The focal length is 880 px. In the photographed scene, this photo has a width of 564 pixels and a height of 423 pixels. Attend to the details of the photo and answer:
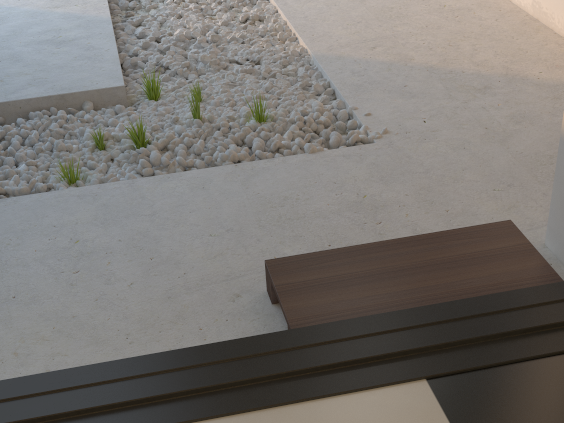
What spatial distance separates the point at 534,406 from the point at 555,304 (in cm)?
35

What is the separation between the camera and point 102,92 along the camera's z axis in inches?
142

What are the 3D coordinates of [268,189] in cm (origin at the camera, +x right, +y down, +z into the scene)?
(-4, -7, 292)

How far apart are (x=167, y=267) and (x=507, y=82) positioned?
1.73m

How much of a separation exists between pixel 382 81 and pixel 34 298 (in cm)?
180

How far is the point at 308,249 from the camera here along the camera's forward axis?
8.50ft

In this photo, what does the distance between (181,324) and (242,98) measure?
4.95 feet

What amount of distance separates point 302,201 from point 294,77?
1179 mm

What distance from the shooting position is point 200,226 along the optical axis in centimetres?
274

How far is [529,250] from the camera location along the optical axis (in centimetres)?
234

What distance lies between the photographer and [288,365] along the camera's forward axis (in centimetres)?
191

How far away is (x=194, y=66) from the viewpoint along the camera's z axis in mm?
3905

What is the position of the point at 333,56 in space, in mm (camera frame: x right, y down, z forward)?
(223, -667, 3923)

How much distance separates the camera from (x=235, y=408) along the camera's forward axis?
1.81 meters

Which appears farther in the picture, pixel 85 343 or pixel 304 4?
pixel 304 4

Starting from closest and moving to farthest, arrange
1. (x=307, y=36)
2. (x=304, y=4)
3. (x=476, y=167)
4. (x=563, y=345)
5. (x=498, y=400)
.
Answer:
(x=498, y=400) < (x=563, y=345) < (x=476, y=167) < (x=307, y=36) < (x=304, y=4)

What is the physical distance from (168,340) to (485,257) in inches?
33.7

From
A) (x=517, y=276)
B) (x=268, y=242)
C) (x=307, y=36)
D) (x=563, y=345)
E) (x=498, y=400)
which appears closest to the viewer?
(x=498, y=400)

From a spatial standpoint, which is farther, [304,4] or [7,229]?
[304,4]

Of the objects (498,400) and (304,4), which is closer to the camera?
(498,400)

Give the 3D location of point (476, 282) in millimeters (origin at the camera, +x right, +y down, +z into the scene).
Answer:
(491, 180, 2229)

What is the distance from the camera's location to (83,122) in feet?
11.4

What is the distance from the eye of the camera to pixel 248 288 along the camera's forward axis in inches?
95.7
